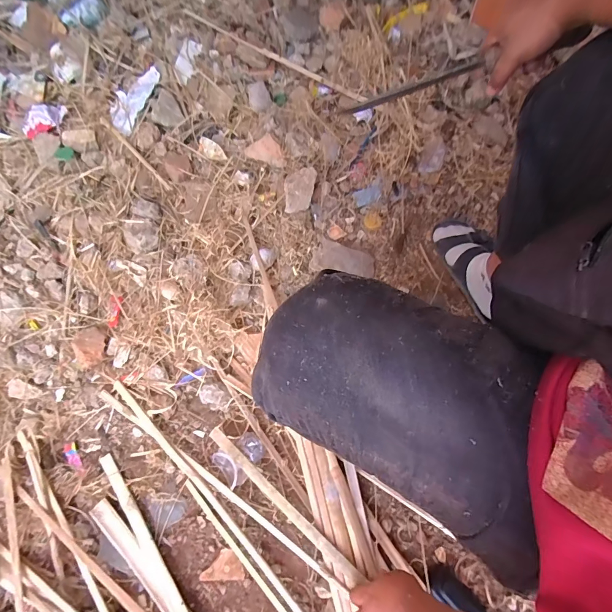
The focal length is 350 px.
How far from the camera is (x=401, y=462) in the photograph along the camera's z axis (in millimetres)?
310

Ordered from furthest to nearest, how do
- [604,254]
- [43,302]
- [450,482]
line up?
[43,302] → [450,482] → [604,254]

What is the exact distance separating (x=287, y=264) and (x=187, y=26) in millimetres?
692

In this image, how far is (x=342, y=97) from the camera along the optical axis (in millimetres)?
839

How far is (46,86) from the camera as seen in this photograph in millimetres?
864

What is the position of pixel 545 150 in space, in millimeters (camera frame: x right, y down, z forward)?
(280, -182, 410)

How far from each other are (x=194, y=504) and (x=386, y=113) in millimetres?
917

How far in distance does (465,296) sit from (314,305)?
0.550 m

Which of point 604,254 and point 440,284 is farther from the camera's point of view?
point 440,284

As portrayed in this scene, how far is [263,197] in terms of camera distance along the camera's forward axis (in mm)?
787

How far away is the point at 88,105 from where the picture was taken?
0.878 m

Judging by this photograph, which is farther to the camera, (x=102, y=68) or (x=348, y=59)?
(x=102, y=68)

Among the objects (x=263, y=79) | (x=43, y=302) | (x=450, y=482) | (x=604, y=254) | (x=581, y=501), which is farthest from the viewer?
(x=263, y=79)

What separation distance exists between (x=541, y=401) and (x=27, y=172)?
1080mm

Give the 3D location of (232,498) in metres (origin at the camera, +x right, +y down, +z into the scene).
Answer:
(-0.139, 0.362, 0.659)

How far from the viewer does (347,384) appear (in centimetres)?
29.9

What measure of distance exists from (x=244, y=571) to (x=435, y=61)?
1166 millimetres

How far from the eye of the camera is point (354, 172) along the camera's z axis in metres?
0.806

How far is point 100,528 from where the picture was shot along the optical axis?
66.6 cm

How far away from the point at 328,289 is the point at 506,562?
31.9cm

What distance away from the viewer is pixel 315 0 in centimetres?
95.7

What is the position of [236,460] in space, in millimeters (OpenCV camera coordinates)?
(-132, 293, 665)

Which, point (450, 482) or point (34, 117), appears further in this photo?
point (34, 117)
